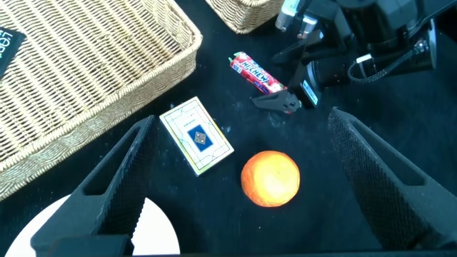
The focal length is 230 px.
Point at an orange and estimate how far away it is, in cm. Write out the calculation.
Position in the image: (270, 173)
Edge pixels: (241, 178), (299, 178)
Apparent size = 299 - 241 = 58 px
Physical size: about 7.0 cm
Distance = focal length * physical size / apparent size = 230 * 7.0 / 58 = 27.8 cm
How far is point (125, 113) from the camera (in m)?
0.305
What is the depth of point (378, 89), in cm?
43.5
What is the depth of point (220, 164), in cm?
32.3
